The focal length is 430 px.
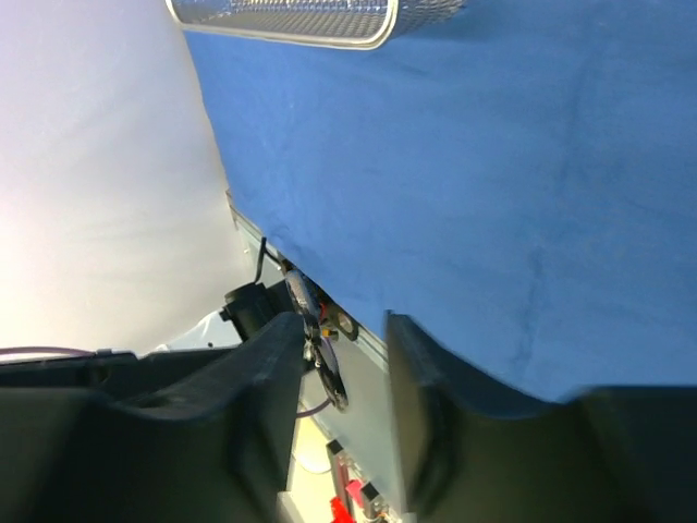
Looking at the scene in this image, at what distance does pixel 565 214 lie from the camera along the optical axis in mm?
241

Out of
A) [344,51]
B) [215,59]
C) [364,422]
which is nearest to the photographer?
[344,51]

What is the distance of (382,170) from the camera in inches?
14.53

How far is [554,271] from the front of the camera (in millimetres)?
265

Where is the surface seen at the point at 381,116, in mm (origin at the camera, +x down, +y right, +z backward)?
(-113, 28, -337)

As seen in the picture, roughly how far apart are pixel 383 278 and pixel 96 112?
0.503 m

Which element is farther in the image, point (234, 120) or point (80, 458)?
point (234, 120)

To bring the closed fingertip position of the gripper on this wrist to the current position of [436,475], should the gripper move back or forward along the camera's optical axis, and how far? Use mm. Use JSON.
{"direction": "back", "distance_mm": 77}

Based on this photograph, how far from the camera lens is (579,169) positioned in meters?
0.223

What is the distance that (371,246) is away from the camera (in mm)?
441

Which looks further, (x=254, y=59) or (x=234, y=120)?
(x=234, y=120)

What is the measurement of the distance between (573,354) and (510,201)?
11.1 cm

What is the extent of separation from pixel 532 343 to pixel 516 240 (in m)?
0.083

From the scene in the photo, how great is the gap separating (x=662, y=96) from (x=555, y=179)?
6.5cm

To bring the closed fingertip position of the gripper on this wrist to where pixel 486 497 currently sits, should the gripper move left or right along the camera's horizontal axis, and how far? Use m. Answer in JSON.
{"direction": "right", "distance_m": 0.021}

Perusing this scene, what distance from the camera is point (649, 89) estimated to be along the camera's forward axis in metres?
0.182

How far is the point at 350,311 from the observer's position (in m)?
0.557

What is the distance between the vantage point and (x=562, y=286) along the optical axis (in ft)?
0.868

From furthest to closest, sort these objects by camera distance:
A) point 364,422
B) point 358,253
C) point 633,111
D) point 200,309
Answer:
point 200,309, point 364,422, point 358,253, point 633,111

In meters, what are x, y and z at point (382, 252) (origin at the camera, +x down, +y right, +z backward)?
(-0.008, 0.036, -0.428)

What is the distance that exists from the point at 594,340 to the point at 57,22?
704 millimetres

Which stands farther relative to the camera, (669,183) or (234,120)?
(234,120)

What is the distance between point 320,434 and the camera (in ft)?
3.420

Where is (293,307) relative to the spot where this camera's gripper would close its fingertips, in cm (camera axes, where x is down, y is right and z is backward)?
(4.7, -7.0, -44.6)

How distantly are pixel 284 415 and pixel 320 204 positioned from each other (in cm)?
40.5

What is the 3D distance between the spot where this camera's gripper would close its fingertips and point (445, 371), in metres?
0.066

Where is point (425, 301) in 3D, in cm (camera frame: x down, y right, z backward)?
(3.9, 7.4, -40.3)
